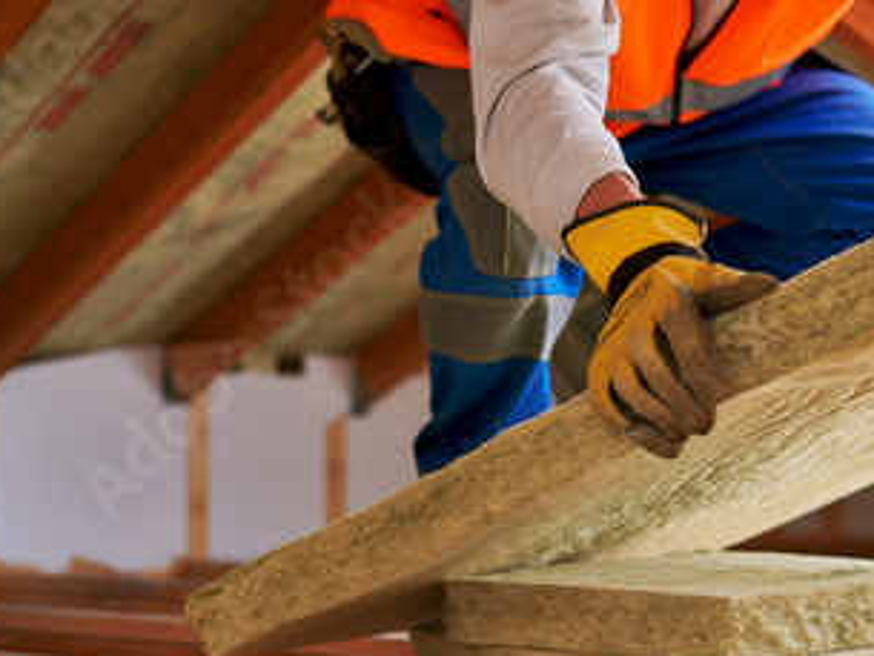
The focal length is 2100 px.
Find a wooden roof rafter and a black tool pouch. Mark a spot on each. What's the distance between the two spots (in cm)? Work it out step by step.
Wooden roof rafter: at (290, 282), depth ≈ 478.8 cm
Black tool pouch: at (371, 113), depth ≈ 235.9 cm
Gap across the image ≈ 51.2 cm
Depth gap = 478.8 - 235.9 = 242.9 cm
Distance = √(gap across the image² + depth gap²) = √(51.2² + 242.9²) = 248.2 cm
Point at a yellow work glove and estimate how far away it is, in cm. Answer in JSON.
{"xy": [657, 322], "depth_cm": 158.4}
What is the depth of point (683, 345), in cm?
156.9
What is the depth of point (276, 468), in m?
5.292
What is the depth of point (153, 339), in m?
4.910
